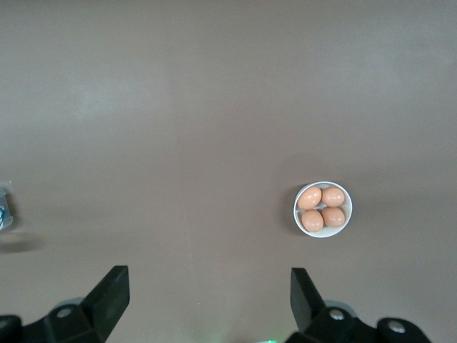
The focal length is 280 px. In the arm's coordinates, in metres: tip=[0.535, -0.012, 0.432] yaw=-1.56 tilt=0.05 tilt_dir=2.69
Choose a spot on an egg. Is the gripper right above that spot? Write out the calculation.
Egg: pixel (311, 196)
Spot straight below the gripper: (227, 167)
Gap right in the picture: about 0.167 m
Gap up in the picture: about -0.054 m
Picture right, in the arm's axes = (cos(yaw), sin(yaw)) = (cos(-1.56), sin(-1.56)) = (0.011, -1.000)
Picture up, in the arm's axes = (-sin(yaw), cos(yaw)) = (1.000, 0.011)
Move = gap right * picture right + gap up * picture up = 0.167 * (0.011, -1.000) + (-0.054) * (1.000, 0.011) = (-0.052, -0.168) m
Goal = tip + move = (0.535, -0.012) + (-0.052, -0.168) = (0.483, -0.180) m
Distance to move = sqrt((-0.052)^2 + (-0.168)^2) = 0.176 m
Lined up (within 0.02 m)? 0.176 >= 0.02, so no
